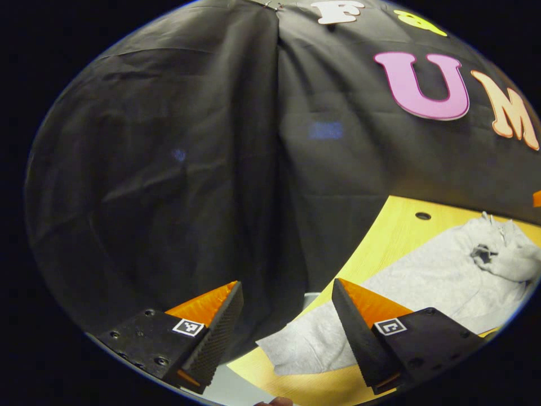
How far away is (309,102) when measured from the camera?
57.1 centimetres

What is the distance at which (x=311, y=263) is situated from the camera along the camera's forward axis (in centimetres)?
91.9

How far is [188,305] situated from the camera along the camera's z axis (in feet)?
0.31

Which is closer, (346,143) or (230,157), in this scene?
(230,157)

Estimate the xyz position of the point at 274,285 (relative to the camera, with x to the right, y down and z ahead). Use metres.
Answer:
(0.008, 0.384, 0.669)

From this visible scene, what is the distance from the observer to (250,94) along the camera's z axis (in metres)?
0.43

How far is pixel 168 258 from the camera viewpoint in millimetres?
335

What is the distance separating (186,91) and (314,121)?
1.542ft

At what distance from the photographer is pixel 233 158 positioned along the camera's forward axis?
42.4 cm

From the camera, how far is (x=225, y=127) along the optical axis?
38.4 cm

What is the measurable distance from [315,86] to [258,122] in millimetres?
299

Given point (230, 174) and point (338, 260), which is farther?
point (338, 260)

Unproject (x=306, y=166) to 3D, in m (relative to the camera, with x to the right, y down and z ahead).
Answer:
(0.139, -0.164, 0.677)

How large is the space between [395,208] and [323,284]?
72.2 centimetres

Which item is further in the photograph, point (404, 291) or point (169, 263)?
point (169, 263)

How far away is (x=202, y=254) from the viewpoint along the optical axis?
15.59 inches

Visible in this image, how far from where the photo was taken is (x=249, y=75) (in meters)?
0.40

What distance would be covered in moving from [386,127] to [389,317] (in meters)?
0.63

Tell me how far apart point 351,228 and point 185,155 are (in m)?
0.67

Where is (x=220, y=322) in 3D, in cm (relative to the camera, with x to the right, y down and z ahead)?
(-3.2, 8.0, 8.2)

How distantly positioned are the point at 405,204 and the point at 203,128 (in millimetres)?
653

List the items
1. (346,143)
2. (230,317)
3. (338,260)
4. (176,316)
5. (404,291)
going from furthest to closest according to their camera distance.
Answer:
1. (338,260)
2. (346,143)
3. (404,291)
4. (230,317)
5. (176,316)

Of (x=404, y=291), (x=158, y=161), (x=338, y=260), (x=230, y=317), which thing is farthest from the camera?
(x=338, y=260)
